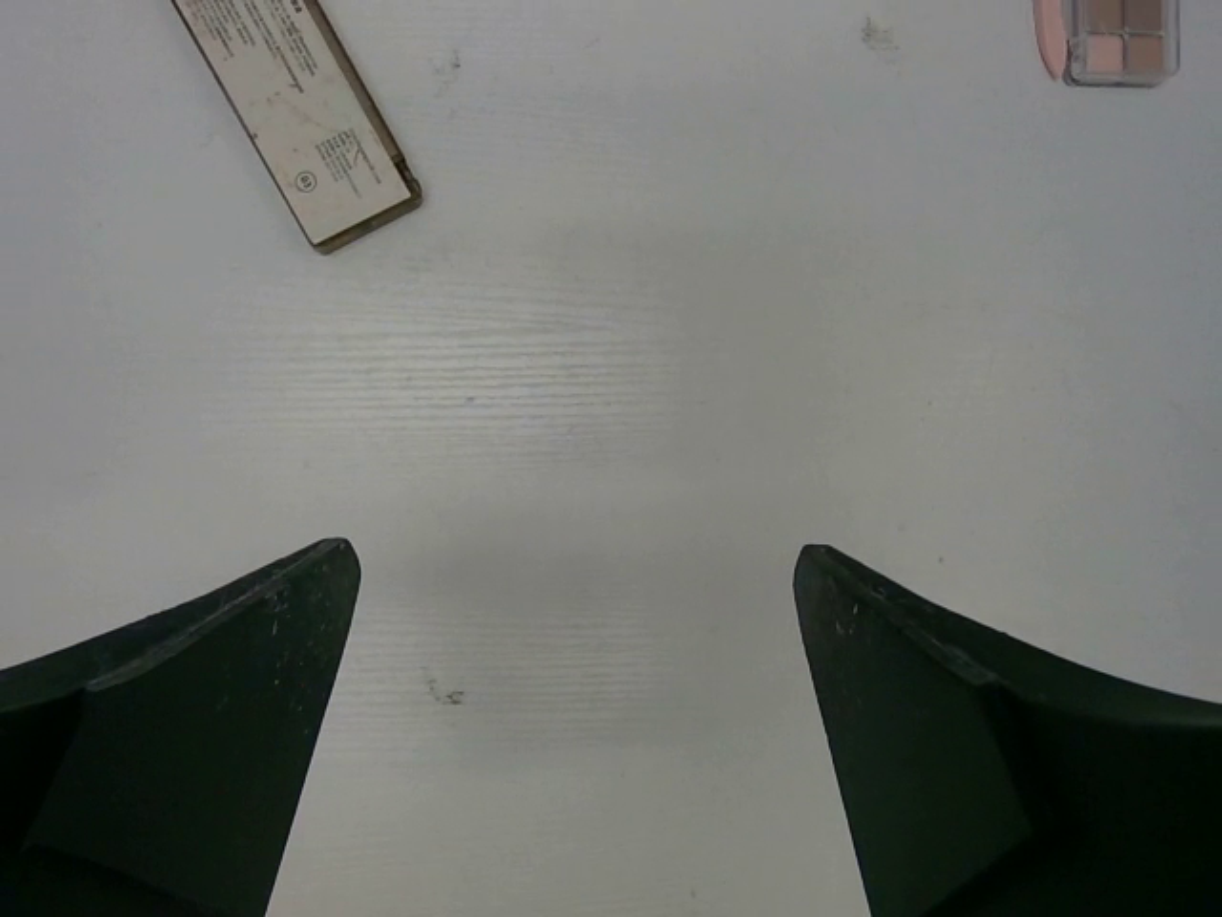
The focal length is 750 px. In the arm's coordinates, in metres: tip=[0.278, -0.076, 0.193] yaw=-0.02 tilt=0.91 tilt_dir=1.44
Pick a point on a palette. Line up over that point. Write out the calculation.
Palette: at (1121, 39)
Going straight down, the gripper lands at: (532, 515)
Gap right in the image: about 0.276 m
Gap up in the image: about 0.227 m
Image right, in the arm's axes = (cos(yaw), sin(yaw)) = (cos(-0.02), sin(-0.02)) = (1.000, -0.020)
Image up, in the arm's axes = (-sin(yaw), cos(yaw)) = (0.020, 1.000)
Move = gap right * image right + gap up * image up = 0.276 * (1.000, -0.020) + 0.227 * (0.020, 1.000) = (0.281, 0.221) m
New position = tip + move = (0.278, -0.076) + (0.281, 0.221) = (0.559, 0.145) m
Distance to move = sqrt(0.281^2 + 0.221^2) = 0.357 m
Lined up before moving (within 0.02 m)? 0.357 >= 0.02, so no
